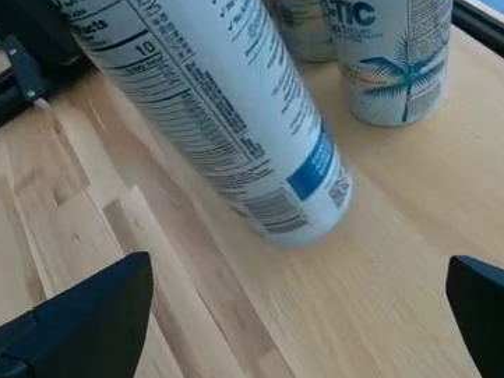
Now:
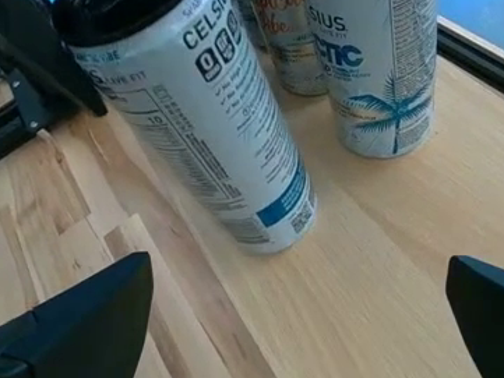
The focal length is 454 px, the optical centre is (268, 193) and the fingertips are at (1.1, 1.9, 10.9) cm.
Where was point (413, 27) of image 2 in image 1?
out of view
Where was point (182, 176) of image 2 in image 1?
[181, 139]
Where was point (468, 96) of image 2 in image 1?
[478, 65]
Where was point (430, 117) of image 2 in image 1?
[442, 84]
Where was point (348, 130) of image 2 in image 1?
[357, 96]
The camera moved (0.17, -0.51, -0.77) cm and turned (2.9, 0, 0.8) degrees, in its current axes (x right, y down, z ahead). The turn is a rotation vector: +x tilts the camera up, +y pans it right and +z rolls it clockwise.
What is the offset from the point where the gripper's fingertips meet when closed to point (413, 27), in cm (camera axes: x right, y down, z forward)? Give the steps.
Match in image 1: out of view, so can't triangulate
Estimated depth ≈ 19.1 cm
Right of the camera = (x − centre x) × depth / focal length = (413 − 268) × 19.1 / 454 = 6.1 cm
Down from the camera = (y − centre y) × depth / focal length = (27 − 193) × 19.1 / 454 = -7.0 cm
From the fingertips = (right, down, depth) − fingertips = (6.1, -7.0, 19.1) − (1.1, 1.9, 10.9) = (5.0, -8.9, 8.2) cm
Would closing now pinch that exact spot? no
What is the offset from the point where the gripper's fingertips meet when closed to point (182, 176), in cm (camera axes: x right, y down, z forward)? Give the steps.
Match in image 1: (181, 139)
Lens distortion: small
With the camera's turn undone = (181, 139) rotated by (-2.9, 0, -0.8) degrees = (181, 163)
Parallax in y = 163 − 176 = -13 px
Pixels from centre = 163 − 193 = -30 px
Depth = (focal length × move down − pixels from centre × move ahead) / parallax = (454 × (-0.51) − (-30) × (-0.77)) / (-13) = (-231.54 − 23.1) / (-13) = -254.64 / (-13) = 19.6 cm
Right of the camera = (x − centre x) × depth / focal length = (182 − 268) × 19.6 / 454 = -3.7 cm
Down from the camera = (y − centre y) × depth / focal length = (176 − 193) × 19.6 / 454 = -0.7 cm
From the fingertips = (right, down, depth) − fingertips = (-3.7, -0.7, 19.6) − (1.1, 1.9, 10.9) = (-4.8, -2.6, 8.7) cm
Would closing now pinch that exact spot? no
